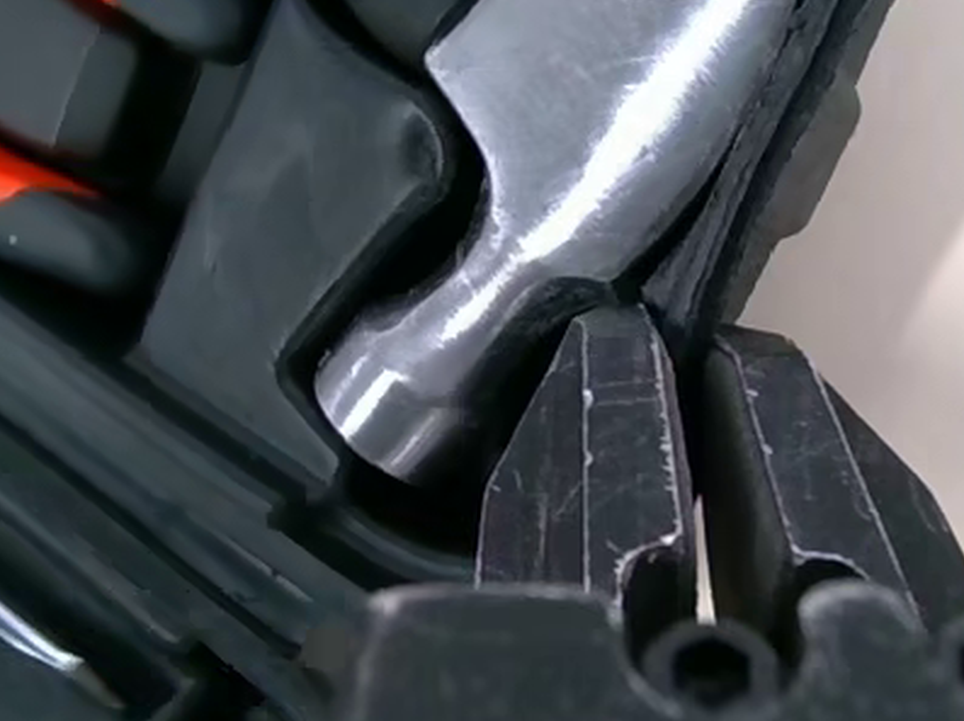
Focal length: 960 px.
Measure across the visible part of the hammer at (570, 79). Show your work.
Real size ~ 3.3 cm
Edges: (476, 4), (701, 185)
Apparent size = sqrt((701 - 476)**2 + (185 - 4)**2) = 289 px
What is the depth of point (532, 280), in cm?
10.2
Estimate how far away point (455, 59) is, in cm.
10.7
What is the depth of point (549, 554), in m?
0.065
